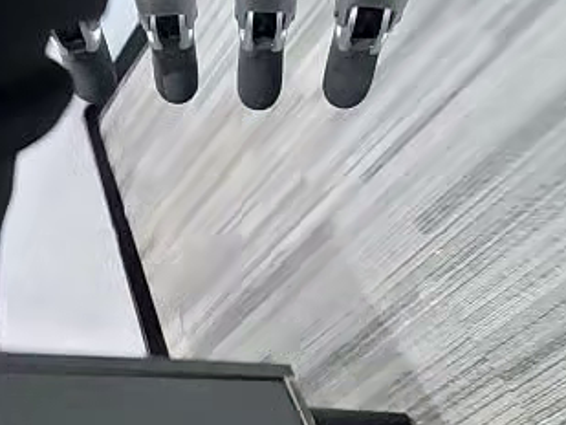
> How far is the spot at (409, 105) from where the picture was taken?
Options: 82 centimeters | 132 centimeters
82 centimeters
> How far would I have to move to get from the spot at (182, 222) to the spot at (112, 424) in a straight line?
Options: 78 centimeters | 132 centimeters | 46 centimeters
78 centimeters
> Which is further off, the spot at (306, 361) or the spot at (246, 184)?
Options: the spot at (306, 361) | the spot at (246, 184)
the spot at (246, 184)
> Looking at this photo, is the spot at (182, 222) farther from the camera than the spot at (141, 407)?
Options: No | Yes
Yes
> From where the camera stands, is the spot at (389, 22) or the spot at (112, 424) closer?
Options: the spot at (112, 424) | the spot at (389, 22)
the spot at (389, 22)
